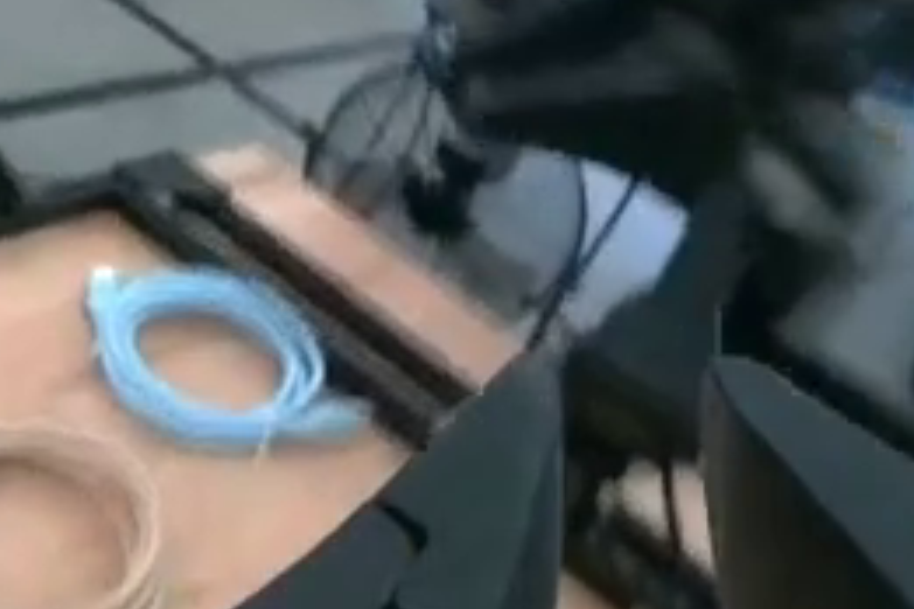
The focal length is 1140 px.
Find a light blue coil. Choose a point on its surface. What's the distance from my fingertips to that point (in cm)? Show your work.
Where the fingertips would meet: pixel (625, 396), depth ≈ 11.0 cm
Light blue coil: pixel (127, 302), depth ≈ 69.9 cm
Ahead = object depth - fingertip depth = 69.9 - 11.0 = 58.9 cm
Right of the fingertips ≈ -25.2 cm
Down from the fingertips ≈ 4.6 cm
Total distance = √(ahead² + right² + down²) = √(58.9² + (-25.2)² + 4.6²) = 64.2 cm
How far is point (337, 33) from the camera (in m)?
3.773
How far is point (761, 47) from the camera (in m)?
0.389
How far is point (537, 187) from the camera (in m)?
2.426
